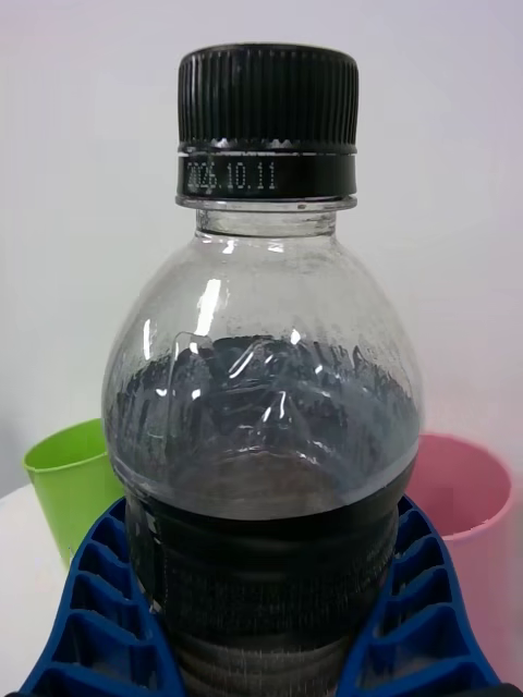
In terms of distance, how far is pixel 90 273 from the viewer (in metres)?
0.657

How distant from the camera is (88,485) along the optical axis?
0.539 meters

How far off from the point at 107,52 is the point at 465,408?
583 millimetres

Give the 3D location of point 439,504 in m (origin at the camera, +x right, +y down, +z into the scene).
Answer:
(0.181, 0.152, 0.422)

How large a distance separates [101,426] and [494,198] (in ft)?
1.955

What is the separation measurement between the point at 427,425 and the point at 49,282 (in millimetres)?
633

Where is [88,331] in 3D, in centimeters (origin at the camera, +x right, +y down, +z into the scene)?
(-27.9, -3.4, 71.1)

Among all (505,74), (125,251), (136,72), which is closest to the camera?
(505,74)

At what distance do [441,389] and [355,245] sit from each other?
0.164 metres

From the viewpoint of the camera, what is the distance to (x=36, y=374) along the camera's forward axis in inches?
33.76

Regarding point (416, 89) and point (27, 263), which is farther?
point (27, 263)

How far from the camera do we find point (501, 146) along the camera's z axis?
33.8 cm

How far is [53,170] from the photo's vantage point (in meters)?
0.633

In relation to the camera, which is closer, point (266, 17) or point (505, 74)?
point (505, 74)

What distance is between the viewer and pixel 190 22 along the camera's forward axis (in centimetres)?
45.2

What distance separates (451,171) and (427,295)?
108mm

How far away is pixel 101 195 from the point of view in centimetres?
59.2

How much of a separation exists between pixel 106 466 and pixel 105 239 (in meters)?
0.318

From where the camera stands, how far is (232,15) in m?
0.426

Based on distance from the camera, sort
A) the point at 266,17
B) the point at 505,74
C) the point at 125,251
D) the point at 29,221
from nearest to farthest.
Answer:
the point at 505,74
the point at 266,17
the point at 125,251
the point at 29,221

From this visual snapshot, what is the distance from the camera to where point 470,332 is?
38.7cm

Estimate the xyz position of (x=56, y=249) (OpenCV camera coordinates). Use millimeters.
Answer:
(-324, -165, 688)

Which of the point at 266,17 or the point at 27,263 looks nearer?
the point at 266,17
